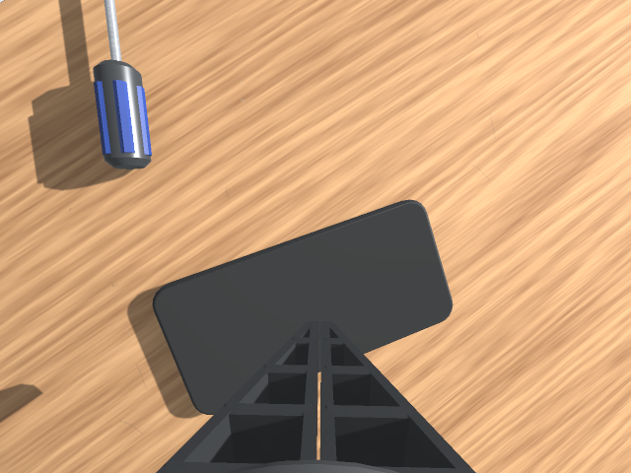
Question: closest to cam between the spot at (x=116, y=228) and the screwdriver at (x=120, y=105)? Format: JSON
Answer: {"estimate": "screwdriver at (x=120, y=105)"}

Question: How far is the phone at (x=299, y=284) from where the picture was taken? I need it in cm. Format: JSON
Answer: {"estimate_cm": 17}

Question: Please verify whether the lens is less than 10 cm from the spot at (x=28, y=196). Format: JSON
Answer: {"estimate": false}

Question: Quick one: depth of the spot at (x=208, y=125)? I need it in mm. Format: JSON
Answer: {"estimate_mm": 162}

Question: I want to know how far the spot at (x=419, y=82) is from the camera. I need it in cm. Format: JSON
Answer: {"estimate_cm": 18}

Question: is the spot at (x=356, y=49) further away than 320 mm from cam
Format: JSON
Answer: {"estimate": false}

